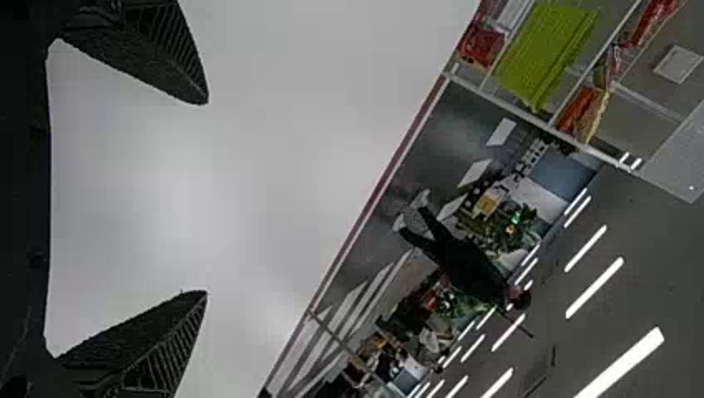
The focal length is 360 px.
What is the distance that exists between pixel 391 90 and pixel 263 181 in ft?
0.635

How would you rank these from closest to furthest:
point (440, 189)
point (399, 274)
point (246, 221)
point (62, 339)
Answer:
point (62, 339) < point (246, 221) < point (440, 189) < point (399, 274)

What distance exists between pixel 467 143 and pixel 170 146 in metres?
5.088

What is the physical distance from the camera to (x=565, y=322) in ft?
18.338

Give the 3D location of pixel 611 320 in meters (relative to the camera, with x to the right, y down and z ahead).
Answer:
(3.158, 1.505, 4.328)

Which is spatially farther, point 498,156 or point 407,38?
point 498,156

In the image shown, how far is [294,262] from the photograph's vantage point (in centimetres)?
51.5

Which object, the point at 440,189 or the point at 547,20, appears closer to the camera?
the point at 547,20

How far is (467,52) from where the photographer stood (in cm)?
140.1

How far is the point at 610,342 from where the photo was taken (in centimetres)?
400.7

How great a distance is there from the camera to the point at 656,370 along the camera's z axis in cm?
306.8

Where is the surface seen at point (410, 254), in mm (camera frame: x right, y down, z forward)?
(1072, 1045, 6579)

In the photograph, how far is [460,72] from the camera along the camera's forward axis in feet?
10.464

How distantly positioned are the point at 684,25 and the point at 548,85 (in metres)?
0.816

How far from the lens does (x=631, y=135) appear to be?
5.455ft

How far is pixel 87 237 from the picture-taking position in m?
0.225

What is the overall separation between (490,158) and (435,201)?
7.840 feet

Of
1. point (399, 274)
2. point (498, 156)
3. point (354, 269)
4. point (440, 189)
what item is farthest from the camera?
point (498, 156)

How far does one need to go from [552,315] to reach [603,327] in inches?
77.10

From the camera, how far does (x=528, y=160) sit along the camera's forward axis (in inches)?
410.31

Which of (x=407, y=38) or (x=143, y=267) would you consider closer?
(x=143, y=267)

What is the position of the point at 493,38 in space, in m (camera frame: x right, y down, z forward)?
(0.543, -0.609, 1.369)

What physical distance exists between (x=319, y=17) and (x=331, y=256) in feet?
1.424
